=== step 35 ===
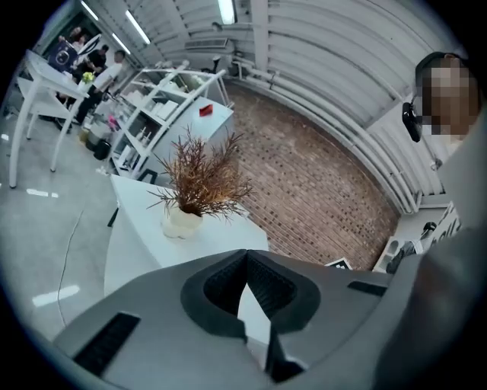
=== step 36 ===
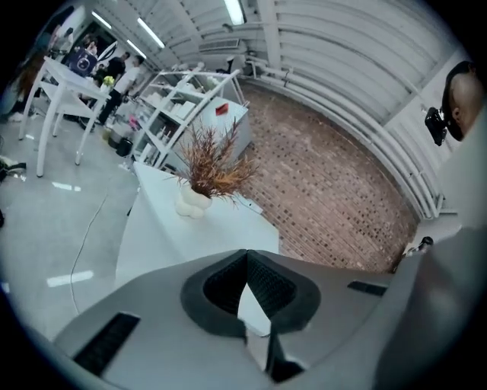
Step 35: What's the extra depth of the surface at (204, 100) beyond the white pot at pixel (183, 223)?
Roughly 83 cm

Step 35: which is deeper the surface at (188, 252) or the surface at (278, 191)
The surface at (278, 191)

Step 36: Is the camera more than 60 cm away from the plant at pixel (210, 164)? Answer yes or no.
No

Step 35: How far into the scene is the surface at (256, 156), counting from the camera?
Roughly 164 cm

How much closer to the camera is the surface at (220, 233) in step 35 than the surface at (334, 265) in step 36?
74 cm

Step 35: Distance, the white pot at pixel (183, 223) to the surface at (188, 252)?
Roughly 8 cm

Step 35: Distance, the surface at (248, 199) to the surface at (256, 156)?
Roughly 63 cm

